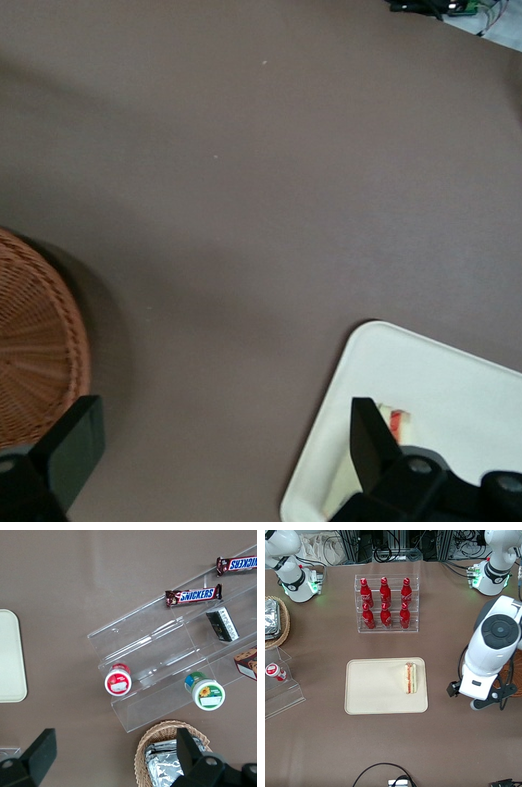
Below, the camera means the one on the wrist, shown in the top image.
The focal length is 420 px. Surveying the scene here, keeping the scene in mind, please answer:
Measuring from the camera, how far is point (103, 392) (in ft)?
1.579

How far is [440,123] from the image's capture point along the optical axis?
45.2cm

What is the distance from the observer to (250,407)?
1.559 ft

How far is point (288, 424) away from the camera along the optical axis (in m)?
0.474

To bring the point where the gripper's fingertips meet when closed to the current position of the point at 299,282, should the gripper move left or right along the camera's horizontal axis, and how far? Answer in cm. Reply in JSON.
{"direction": "right", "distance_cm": 5.4}

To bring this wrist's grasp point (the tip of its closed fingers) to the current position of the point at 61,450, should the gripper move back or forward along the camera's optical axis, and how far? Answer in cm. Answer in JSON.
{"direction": "back", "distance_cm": 4.7}

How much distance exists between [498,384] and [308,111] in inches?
14.36

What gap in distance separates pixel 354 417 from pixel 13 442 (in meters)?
0.479

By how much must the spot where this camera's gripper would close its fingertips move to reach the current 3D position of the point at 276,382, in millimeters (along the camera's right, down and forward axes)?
(30, 82, 310)

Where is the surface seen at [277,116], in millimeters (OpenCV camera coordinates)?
(18, -156, 459)

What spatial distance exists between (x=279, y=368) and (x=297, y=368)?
20 millimetres

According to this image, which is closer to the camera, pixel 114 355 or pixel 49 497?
pixel 49 497

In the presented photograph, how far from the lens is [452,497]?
9.8 centimetres

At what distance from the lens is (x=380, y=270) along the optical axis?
0.462 metres

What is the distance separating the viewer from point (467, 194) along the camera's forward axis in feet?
1.490

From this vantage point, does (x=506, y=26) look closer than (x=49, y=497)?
No

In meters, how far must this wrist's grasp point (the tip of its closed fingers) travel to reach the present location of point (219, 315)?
0.311

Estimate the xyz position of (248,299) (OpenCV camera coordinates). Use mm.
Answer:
(-14, 43, 469)

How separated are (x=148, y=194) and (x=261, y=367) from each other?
23.0 centimetres

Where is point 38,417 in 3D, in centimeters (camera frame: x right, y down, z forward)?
(-25.1, 17.6, 47.2)

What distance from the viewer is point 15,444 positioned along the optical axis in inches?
18.41

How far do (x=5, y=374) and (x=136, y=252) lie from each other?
0.200 metres

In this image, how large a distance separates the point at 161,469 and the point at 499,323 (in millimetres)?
416

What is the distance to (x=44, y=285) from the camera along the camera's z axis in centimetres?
41.5
